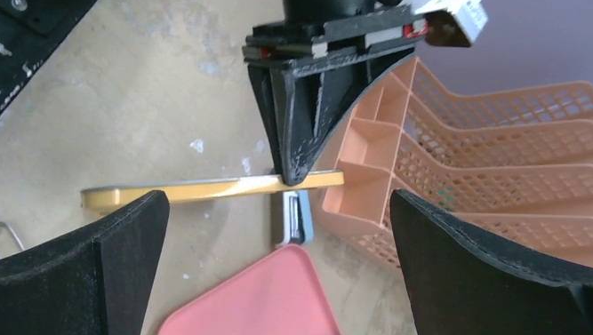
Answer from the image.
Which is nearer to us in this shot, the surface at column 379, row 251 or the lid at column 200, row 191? That's the lid at column 200, row 191.
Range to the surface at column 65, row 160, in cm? Depth: 36.9 centimeters.
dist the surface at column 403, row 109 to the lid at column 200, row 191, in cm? That's roughly 43.7 centimeters.
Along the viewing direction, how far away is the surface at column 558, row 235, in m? Depth: 0.533 meters.
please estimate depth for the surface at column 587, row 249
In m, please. About 0.539 meters from the camera.
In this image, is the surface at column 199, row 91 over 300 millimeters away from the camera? yes
